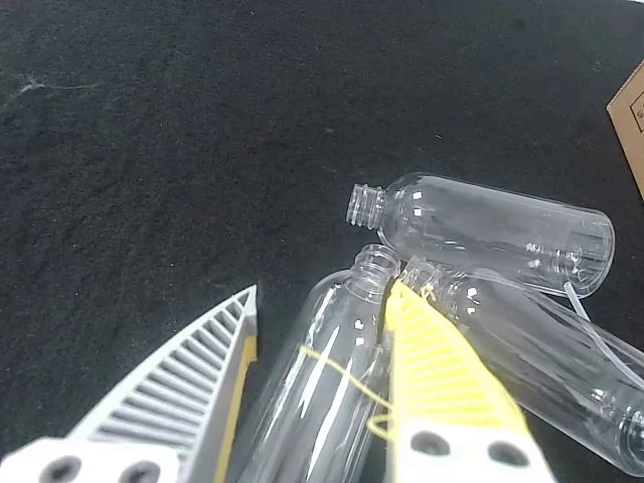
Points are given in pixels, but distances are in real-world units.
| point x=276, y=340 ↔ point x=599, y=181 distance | 22.5 centimetres |
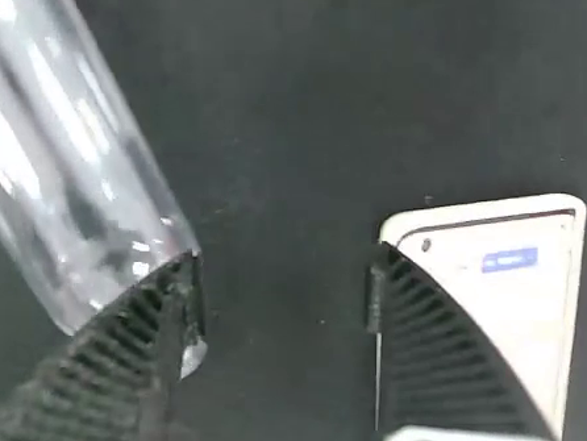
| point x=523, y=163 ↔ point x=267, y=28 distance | 10.1 centimetres |
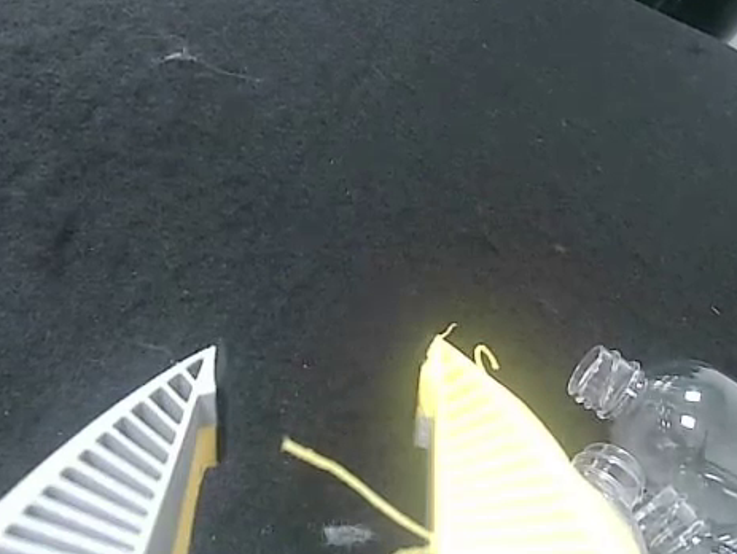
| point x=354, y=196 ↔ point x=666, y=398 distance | 12.1 centimetres |
